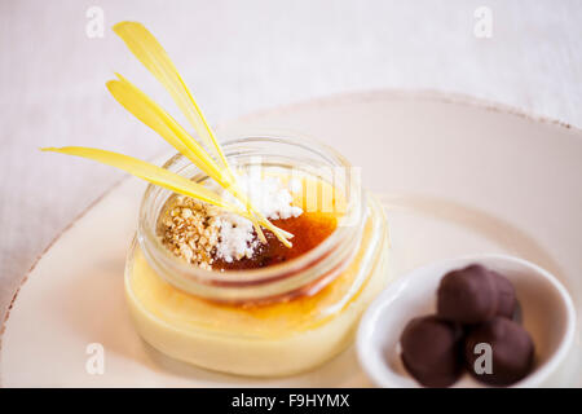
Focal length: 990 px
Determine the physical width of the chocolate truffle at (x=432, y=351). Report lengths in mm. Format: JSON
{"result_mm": 23}
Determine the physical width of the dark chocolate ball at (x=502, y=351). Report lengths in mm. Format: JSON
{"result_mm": 21}
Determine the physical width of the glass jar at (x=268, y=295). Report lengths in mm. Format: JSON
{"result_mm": 87}
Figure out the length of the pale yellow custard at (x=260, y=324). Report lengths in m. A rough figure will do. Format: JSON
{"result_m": 0.08}
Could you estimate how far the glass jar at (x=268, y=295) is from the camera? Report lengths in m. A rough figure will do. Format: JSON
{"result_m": 0.32}
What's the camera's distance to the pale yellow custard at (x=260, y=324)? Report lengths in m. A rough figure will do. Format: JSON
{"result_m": 0.32}
